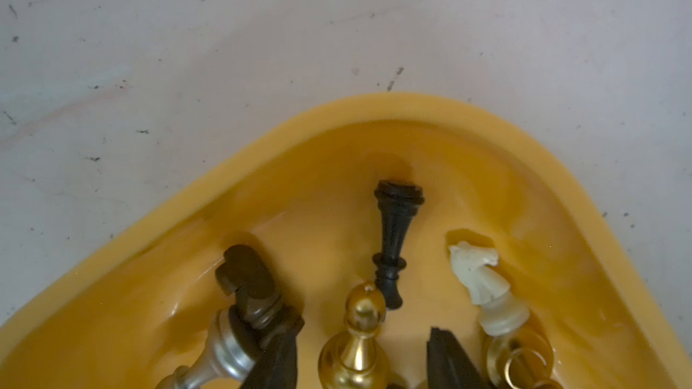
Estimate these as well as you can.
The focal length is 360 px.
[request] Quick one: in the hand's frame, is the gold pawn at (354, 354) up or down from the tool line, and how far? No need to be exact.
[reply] 0.03 m down
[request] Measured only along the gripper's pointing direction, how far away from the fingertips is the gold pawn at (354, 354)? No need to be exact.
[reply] 0.02 m
